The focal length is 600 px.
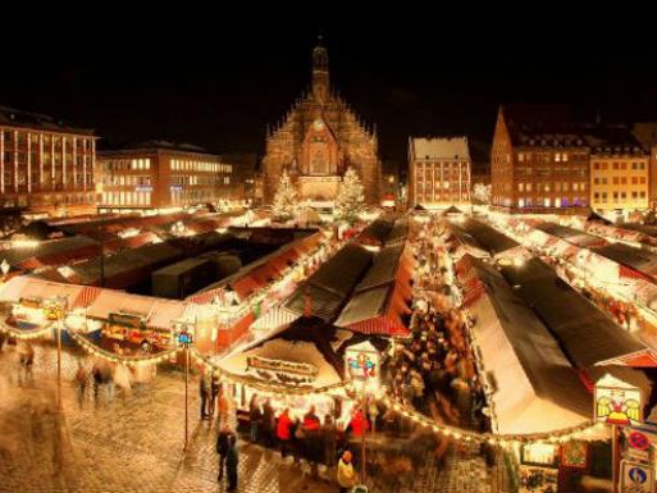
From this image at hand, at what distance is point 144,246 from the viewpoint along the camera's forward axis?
1296 inches

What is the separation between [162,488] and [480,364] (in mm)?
9040

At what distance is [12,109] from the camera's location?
70.1 m

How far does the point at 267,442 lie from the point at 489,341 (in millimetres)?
7178

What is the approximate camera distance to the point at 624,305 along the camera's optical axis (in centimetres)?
2560

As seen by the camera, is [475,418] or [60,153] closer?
[475,418]

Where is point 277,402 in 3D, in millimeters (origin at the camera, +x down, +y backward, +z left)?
(3868, -14843, 1270)

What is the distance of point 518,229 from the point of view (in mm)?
55597

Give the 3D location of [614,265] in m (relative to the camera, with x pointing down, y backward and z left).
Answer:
(0.85, -26.81, -12.54)

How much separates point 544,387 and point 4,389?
14.7 meters

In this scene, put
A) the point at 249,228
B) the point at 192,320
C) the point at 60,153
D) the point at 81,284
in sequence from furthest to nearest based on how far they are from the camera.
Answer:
the point at 60,153 > the point at 249,228 > the point at 81,284 > the point at 192,320

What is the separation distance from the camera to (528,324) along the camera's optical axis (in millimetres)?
19553

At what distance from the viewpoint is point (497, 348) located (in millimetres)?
16589

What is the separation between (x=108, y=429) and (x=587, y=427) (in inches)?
428

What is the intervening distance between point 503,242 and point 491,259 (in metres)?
5.37

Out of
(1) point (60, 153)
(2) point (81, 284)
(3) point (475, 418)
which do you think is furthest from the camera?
(1) point (60, 153)

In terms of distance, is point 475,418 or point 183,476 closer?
point 183,476

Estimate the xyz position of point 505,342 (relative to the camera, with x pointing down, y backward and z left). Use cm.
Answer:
(262, -1652, -481)

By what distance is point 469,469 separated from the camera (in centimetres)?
1320

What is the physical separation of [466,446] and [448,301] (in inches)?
544

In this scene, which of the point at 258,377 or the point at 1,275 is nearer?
the point at 258,377

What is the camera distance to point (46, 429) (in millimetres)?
14642

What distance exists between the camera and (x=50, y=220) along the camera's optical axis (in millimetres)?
51340
